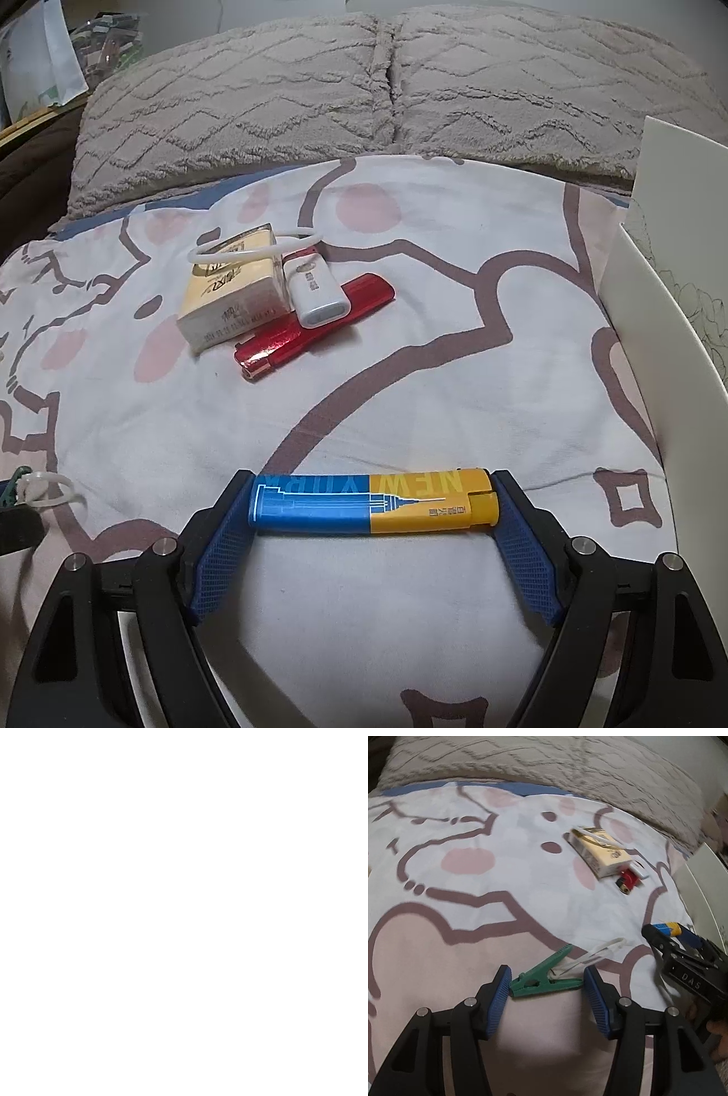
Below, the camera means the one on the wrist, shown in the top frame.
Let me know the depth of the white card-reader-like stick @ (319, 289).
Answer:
15 cm
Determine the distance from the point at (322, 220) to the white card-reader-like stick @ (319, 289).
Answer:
9 cm
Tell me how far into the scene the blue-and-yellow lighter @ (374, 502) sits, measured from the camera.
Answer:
10 cm
